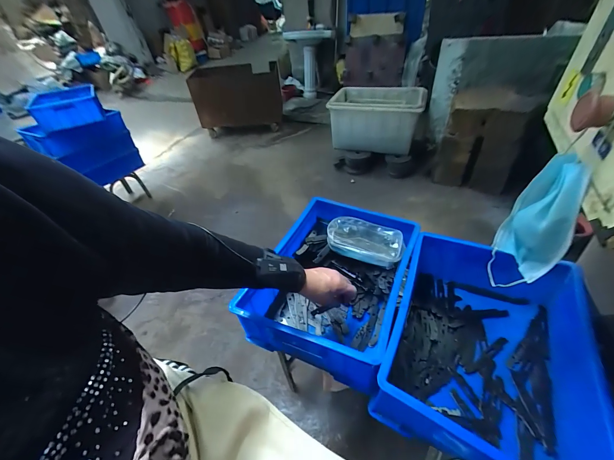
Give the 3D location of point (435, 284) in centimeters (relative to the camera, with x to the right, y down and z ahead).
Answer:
(32.9, 13.9, 69.0)

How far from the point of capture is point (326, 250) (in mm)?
747

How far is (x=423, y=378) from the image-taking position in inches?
20.61

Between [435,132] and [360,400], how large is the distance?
2.080 meters

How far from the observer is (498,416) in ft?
1.557

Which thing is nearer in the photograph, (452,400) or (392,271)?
(452,400)

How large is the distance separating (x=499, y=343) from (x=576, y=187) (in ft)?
1.333

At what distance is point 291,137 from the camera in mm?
2765

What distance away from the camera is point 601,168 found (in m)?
0.274

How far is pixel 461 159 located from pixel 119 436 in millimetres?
2156

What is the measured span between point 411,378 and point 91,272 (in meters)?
0.550

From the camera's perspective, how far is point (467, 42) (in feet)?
6.118

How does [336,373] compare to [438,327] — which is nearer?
[336,373]

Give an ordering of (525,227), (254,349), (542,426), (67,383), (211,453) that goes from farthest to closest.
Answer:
(254,349)
(542,426)
(525,227)
(211,453)
(67,383)

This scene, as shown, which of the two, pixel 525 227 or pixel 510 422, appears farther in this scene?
pixel 510 422

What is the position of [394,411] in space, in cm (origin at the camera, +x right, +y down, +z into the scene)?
(14.2, 29.6, 43.8)

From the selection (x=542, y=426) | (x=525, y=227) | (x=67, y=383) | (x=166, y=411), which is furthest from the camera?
(x=542, y=426)

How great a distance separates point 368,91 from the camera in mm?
2147

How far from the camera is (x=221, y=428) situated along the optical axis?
326 mm

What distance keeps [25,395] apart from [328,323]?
1.803 feet

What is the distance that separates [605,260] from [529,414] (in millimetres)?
297

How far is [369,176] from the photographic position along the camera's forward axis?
2176 millimetres

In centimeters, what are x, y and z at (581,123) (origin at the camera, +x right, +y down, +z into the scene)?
(27.5, -10.7, 27.0)
